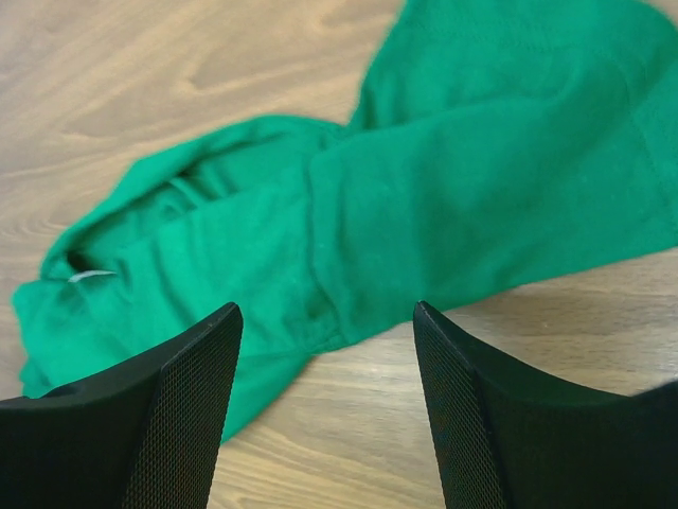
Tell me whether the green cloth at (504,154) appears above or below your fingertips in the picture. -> above
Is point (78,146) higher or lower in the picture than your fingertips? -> higher
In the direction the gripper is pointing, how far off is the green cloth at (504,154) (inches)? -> around 2.1 in
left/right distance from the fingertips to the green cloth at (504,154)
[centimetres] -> right 7.1 cm
